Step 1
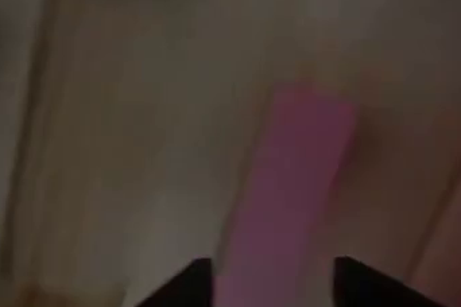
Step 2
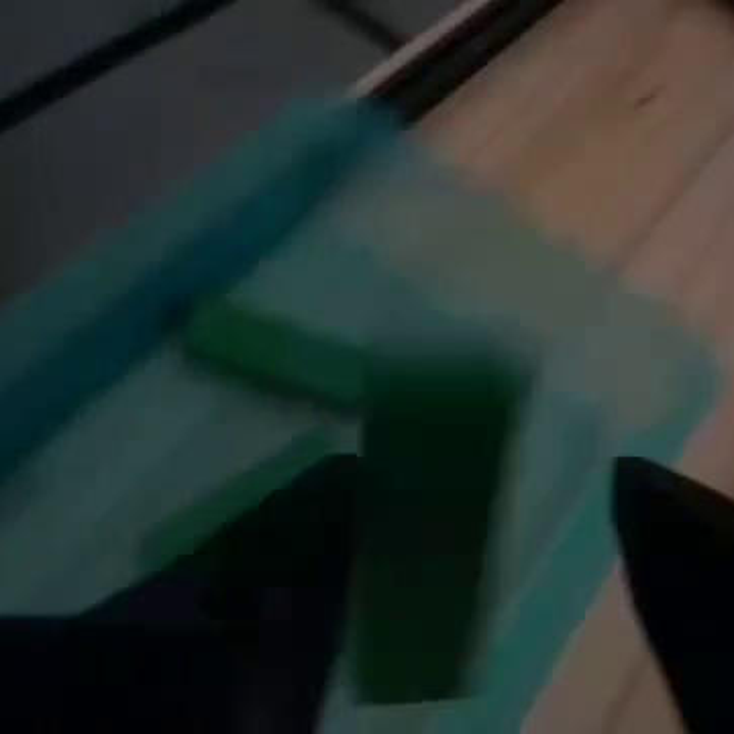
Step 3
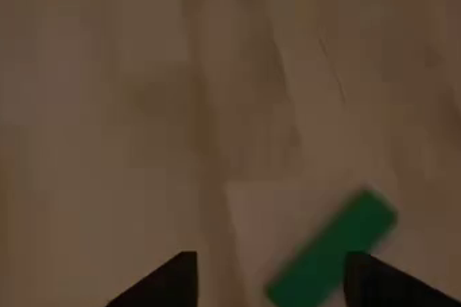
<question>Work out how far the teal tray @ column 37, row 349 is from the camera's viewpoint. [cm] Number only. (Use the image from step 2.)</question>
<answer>20.5</answer>
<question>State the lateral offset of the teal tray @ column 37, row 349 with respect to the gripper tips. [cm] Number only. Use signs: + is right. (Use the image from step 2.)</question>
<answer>-13.2</answer>
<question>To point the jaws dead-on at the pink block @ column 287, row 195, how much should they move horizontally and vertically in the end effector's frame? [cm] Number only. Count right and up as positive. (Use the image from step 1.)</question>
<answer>[0.6, 1.2]</answer>
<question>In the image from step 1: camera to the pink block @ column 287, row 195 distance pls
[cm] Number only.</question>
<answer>13.0</answer>
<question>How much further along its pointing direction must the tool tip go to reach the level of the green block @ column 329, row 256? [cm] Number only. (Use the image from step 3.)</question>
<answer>9.6</answer>
